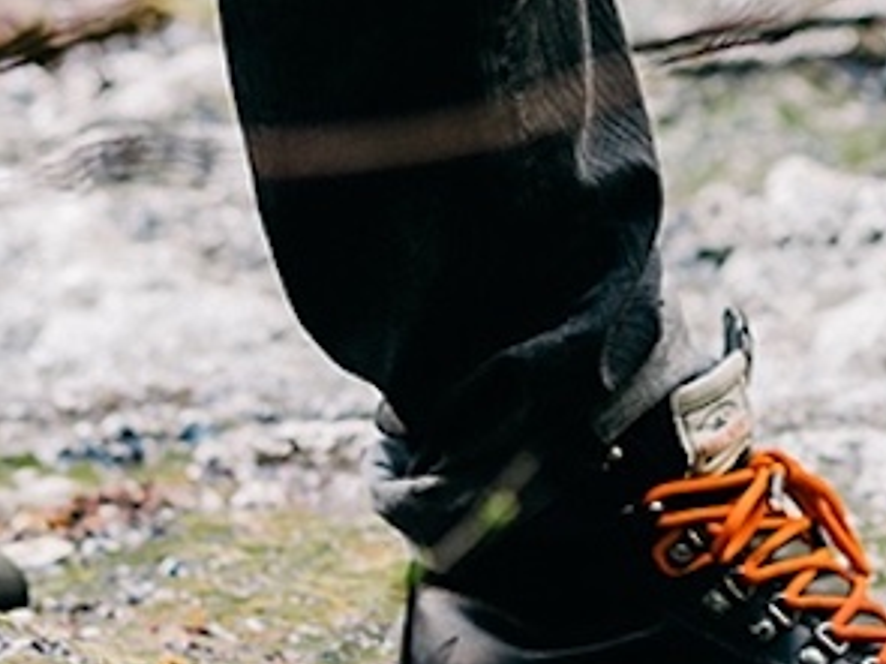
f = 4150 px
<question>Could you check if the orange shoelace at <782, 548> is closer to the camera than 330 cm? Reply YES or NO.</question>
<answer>YES.</answer>
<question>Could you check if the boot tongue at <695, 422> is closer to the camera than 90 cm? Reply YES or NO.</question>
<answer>NO.</answer>
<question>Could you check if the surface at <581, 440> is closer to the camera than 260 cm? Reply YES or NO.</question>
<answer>YES.</answer>
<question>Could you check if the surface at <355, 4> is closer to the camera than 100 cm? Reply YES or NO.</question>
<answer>NO.</answer>
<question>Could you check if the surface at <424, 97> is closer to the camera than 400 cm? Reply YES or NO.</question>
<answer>YES.</answer>
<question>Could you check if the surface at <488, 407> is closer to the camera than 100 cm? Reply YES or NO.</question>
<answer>NO.</answer>
